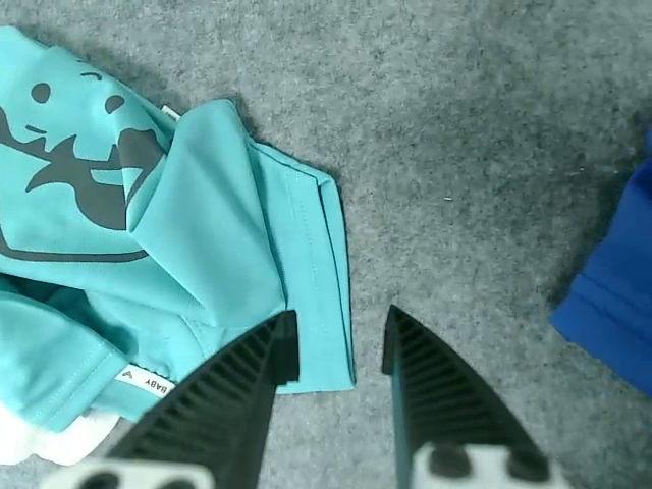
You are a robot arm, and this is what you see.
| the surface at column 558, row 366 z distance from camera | 22.0 centimetres |
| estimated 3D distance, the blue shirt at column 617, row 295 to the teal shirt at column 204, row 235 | 18.4 centimetres |
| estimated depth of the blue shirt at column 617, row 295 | 20.0 centimetres |
